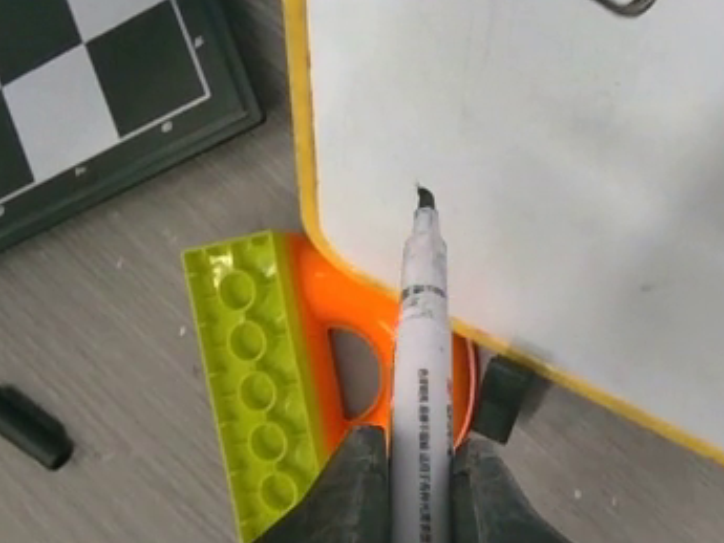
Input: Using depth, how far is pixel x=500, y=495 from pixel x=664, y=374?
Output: ~0.138m
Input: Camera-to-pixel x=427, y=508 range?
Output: ~0.126m
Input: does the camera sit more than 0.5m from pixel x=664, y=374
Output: no
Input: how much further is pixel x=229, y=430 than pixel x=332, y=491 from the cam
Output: ~0.174m
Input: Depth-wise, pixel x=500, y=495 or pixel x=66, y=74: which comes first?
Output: pixel x=500, y=495
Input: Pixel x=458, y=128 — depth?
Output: ~0.213m
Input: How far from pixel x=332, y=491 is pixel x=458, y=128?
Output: ~0.118m
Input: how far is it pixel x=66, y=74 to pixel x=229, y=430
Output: ~0.134m
